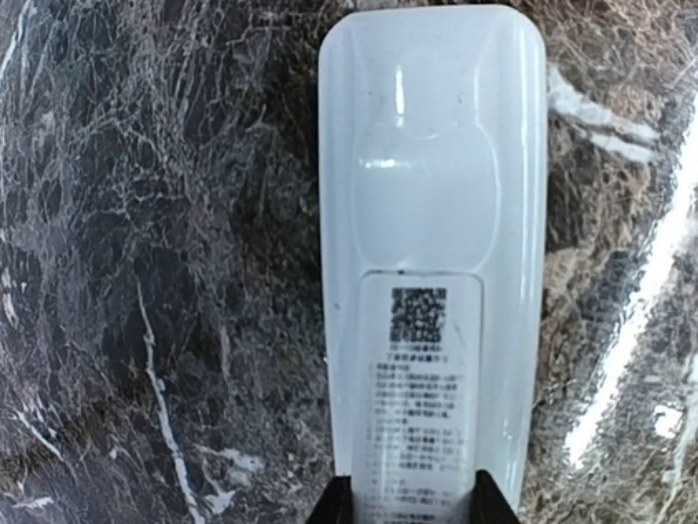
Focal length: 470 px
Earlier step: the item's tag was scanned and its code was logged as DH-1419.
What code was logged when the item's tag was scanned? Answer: The code logged from the tag was DH-1419.
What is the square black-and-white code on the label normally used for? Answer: Scanning with a phone or reader
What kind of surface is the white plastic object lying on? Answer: A dark marbled surface
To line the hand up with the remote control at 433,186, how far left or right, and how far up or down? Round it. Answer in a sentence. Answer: The alignment correction needed for the remote control at 433,186 in the gripper's frame is 0 centimeters right and 6 centimeters up.
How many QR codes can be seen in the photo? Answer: One
